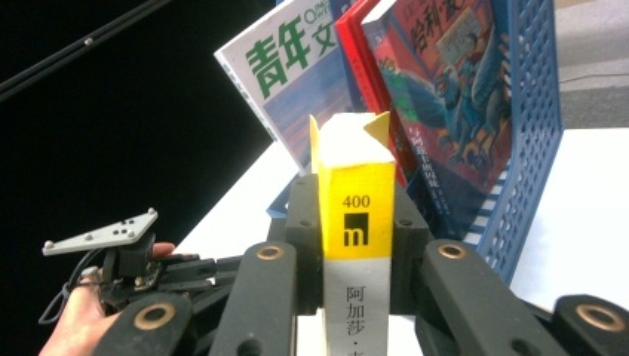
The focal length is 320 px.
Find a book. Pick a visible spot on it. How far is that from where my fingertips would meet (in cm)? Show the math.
Where the fingertips would meet: pixel (339, 197), depth ≈ 11.2 cm
Book: pixel (359, 322), depth ≈ 8.2 cm
Ahead = object depth - fingertip depth = 8.2 - 11.2 = -3.0 cm
Right of the fingertips ≈ 0.3 cm
Down from the fingertips ≈ 3.0 cm
Distance = √(ahead² + right² + down²) = √((-3.0)² + 0.3² + 3.0²) = 4.3 cm
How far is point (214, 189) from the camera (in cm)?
153.1
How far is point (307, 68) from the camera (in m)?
0.389
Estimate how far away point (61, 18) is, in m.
1.067
